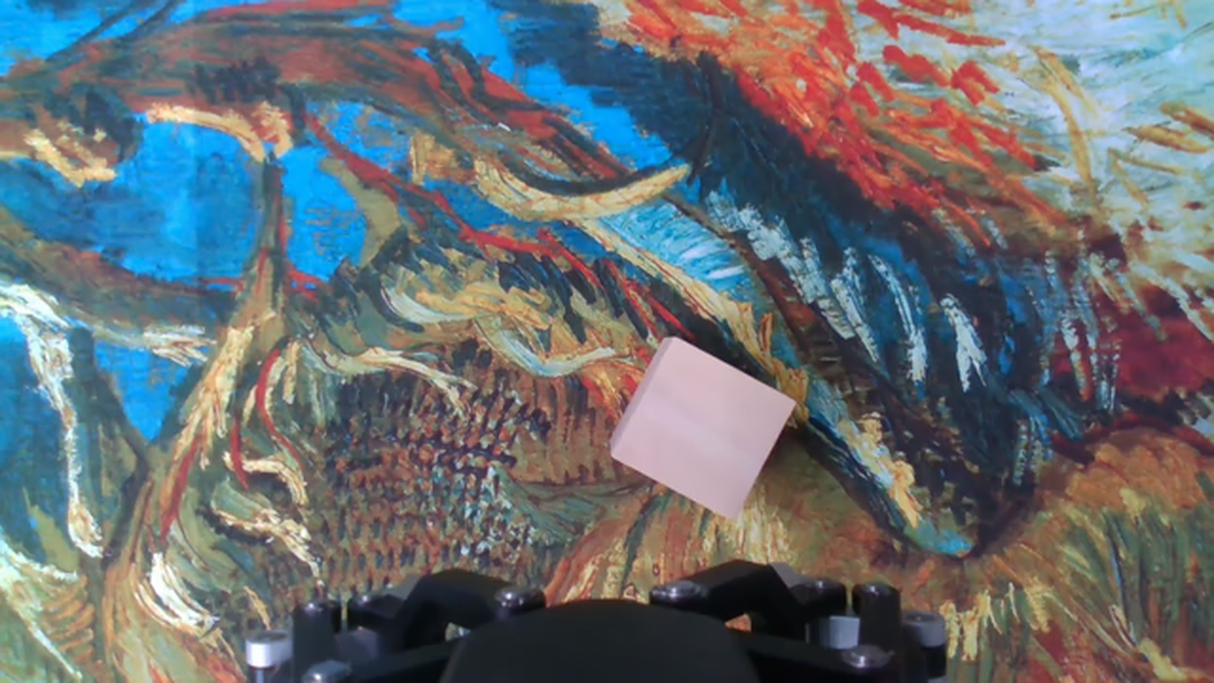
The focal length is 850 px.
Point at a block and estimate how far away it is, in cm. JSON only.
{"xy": [706, 416], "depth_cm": 36.1}
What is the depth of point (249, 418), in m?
0.414
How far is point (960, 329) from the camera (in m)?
0.419
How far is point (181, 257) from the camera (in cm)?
41.3
